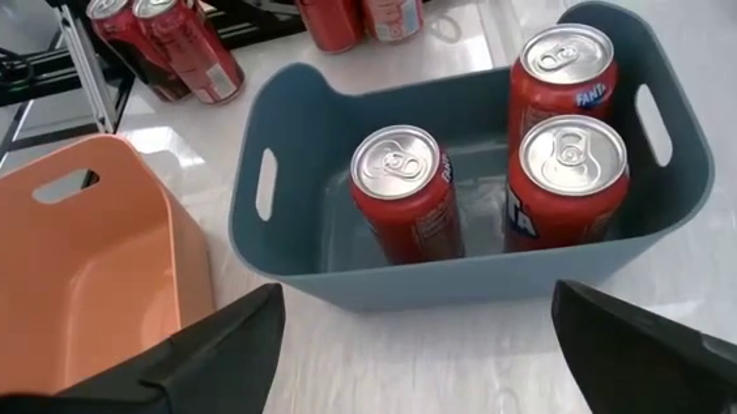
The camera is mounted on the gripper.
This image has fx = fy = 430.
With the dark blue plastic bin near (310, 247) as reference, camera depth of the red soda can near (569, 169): closer.
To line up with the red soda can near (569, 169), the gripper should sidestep right.
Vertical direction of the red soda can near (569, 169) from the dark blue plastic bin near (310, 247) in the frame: up
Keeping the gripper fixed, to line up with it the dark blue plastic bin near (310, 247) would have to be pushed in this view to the right.
